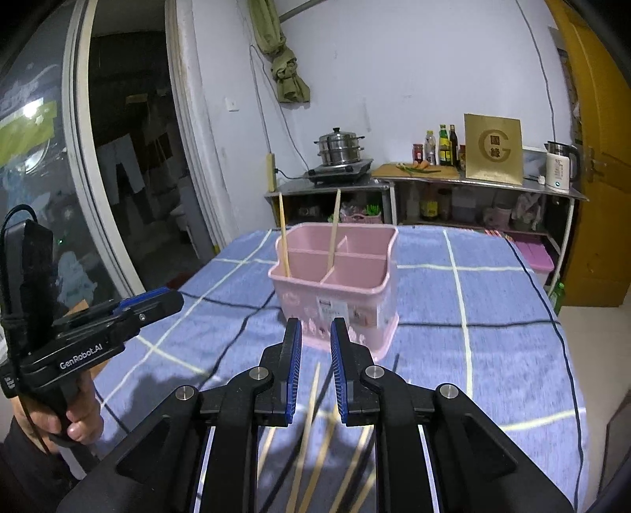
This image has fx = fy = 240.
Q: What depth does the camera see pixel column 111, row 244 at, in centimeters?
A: 75.2 centimeters.
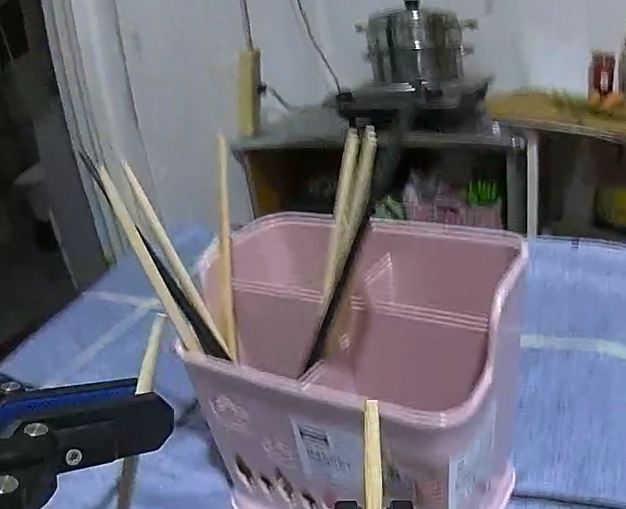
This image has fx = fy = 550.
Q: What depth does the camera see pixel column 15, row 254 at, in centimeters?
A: 322.3 centimeters.
